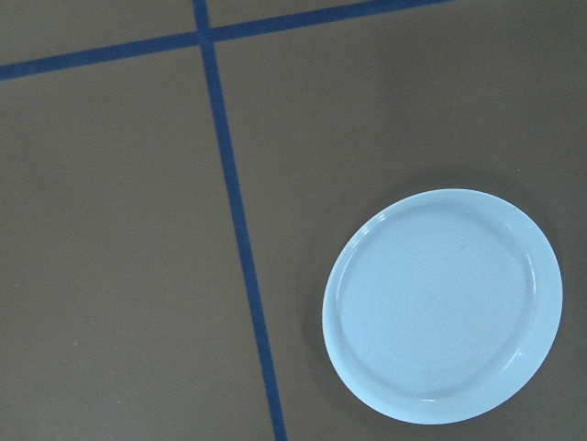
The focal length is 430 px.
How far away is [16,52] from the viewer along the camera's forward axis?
0.302 meters

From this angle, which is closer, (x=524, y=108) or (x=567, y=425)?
(x=524, y=108)

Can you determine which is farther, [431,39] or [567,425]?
[567,425]

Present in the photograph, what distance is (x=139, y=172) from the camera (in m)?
0.318

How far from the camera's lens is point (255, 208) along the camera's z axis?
12.85 inches

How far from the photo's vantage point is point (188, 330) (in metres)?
0.336

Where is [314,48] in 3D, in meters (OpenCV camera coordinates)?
(0.015, -0.131, 0.313)

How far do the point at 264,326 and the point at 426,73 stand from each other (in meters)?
0.227

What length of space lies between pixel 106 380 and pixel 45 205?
14.2 centimetres

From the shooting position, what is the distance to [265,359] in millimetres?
342

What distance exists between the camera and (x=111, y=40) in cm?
30.5

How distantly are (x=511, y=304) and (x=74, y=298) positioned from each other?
1.109ft

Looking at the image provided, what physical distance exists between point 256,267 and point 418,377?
0.509ft

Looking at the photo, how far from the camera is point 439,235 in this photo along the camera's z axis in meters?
0.329

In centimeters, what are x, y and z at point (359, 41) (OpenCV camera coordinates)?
(4.8, -13.6, 31.4)

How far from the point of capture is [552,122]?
0.330 meters
